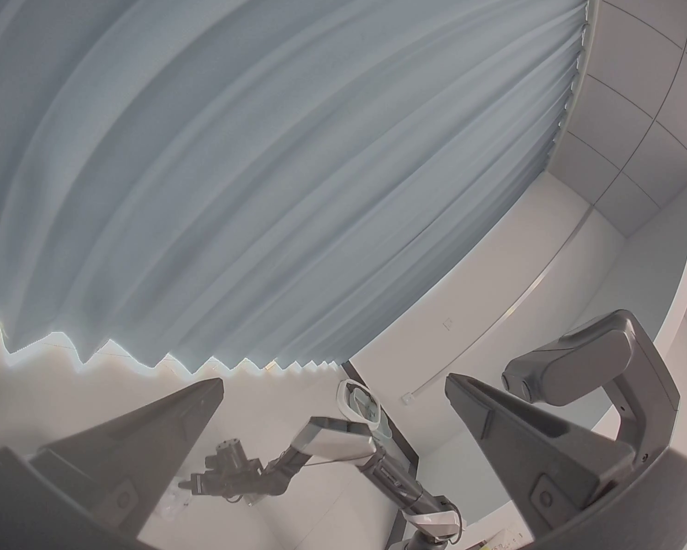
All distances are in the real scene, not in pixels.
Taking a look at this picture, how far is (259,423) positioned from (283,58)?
1.208 meters

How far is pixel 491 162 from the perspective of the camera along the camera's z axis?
96.2 cm

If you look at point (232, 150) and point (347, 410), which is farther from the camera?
point (347, 410)

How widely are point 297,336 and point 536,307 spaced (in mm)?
1843

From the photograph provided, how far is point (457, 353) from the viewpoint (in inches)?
71.25

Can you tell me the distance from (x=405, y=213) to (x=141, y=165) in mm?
785

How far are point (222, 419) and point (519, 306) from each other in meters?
2.108

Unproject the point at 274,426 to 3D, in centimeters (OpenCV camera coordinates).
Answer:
(-30.3, 69.3, 95.4)

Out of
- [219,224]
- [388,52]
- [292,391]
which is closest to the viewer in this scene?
[388,52]

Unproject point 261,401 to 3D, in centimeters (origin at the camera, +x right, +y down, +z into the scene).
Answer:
(-38.1, 60.3, 101.3)

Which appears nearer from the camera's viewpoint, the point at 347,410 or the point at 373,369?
the point at 347,410

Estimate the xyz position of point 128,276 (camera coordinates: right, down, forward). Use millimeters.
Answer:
(-450, 8, 387)

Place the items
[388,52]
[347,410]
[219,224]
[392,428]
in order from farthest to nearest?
1. [392,428]
2. [347,410]
3. [219,224]
4. [388,52]

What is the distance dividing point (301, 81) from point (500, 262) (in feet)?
6.729

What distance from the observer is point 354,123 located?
18.90 inches

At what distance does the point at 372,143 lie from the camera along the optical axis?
52.6cm

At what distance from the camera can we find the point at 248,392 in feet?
3.253

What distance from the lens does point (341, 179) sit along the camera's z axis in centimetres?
54.4

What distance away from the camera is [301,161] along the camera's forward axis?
1.622 feet

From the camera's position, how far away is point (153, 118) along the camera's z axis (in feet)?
0.834

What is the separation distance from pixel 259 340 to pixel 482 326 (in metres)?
1.701

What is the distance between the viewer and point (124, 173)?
292 millimetres

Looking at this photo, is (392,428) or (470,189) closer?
(470,189)
